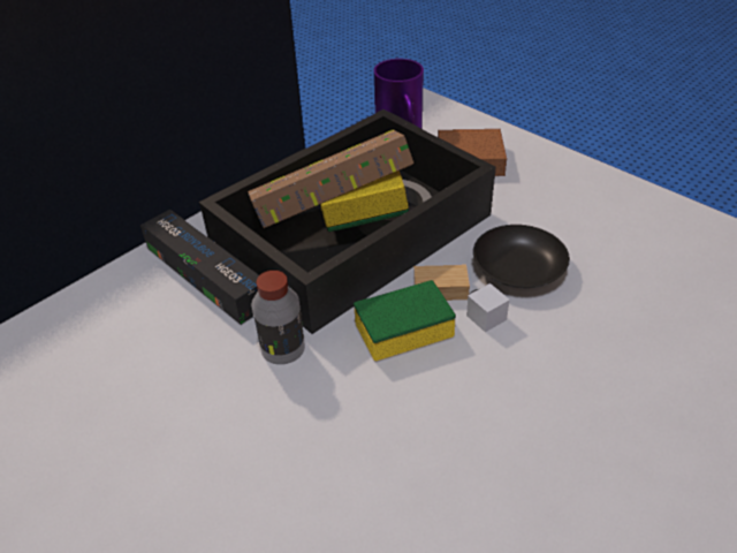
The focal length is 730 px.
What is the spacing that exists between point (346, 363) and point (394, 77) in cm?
47.7

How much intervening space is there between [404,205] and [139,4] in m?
0.584

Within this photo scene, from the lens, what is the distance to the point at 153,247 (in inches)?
35.00

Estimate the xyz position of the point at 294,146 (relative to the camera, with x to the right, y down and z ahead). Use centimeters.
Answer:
(-15.6, -27.2, 152.5)

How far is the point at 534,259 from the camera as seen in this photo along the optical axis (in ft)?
2.843

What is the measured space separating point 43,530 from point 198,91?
85.0 centimetres

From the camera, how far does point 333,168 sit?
0.842 meters

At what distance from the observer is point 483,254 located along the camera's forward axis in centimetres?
86.6

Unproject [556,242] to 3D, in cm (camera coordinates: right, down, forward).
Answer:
(22.5, -4.1, 86.5)

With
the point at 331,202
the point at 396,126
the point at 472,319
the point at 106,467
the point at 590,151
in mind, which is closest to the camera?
the point at 106,467

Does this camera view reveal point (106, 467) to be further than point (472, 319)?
No

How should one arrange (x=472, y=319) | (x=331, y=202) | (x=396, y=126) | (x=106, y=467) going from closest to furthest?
(x=106, y=467), (x=472, y=319), (x=331, y=202), (x=396, y=126)

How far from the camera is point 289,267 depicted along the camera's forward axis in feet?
2.505

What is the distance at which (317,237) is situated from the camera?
912 millimetres

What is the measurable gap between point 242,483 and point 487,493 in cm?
22.2

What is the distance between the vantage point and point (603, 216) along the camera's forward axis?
0.930 meters

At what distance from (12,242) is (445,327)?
76.2 cm

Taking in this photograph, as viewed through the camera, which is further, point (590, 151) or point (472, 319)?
point (590, 151)

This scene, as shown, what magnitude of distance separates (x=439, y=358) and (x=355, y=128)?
14.17 inches

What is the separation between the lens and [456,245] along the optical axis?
35.28 inches

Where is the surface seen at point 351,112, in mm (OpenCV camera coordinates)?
(-67, -655, 2896)

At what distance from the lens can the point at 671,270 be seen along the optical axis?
2.792 feet
